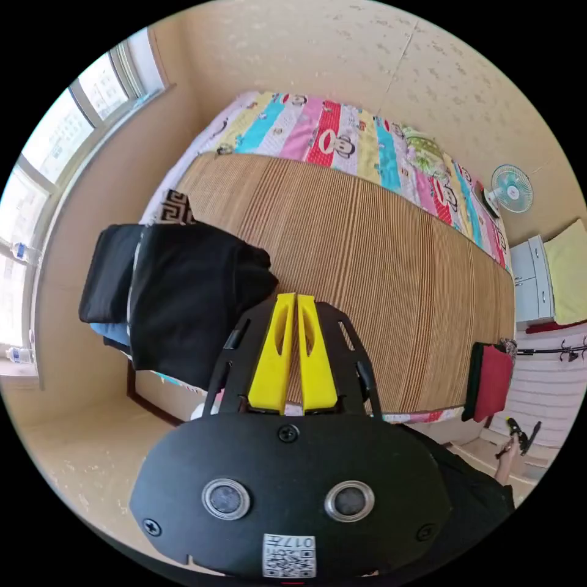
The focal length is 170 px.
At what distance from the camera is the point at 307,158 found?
23.09 inches

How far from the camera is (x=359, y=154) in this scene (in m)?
0.613

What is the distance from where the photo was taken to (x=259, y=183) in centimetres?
55.4

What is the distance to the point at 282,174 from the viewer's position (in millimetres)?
562

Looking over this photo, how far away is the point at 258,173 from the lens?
0.564m
